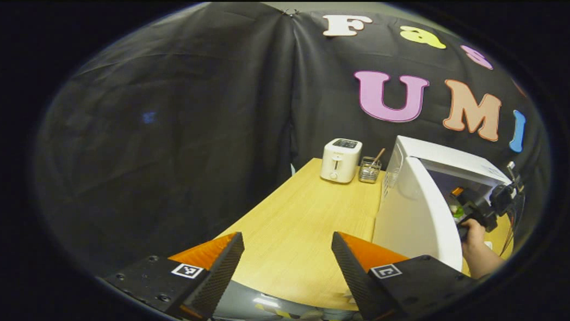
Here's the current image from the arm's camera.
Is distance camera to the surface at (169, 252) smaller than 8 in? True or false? False.
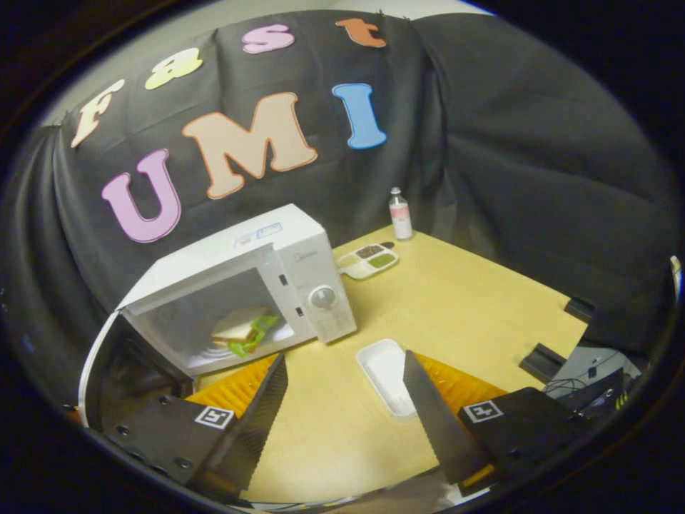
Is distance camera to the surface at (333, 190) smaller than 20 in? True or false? False.
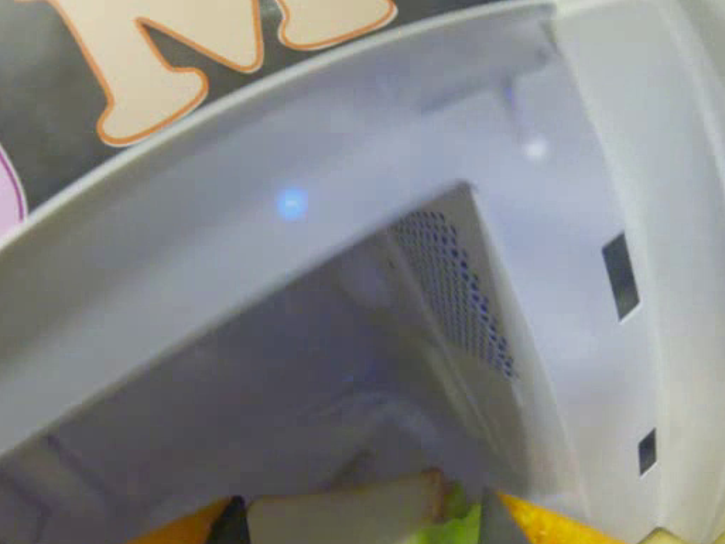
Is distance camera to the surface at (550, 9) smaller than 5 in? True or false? True.
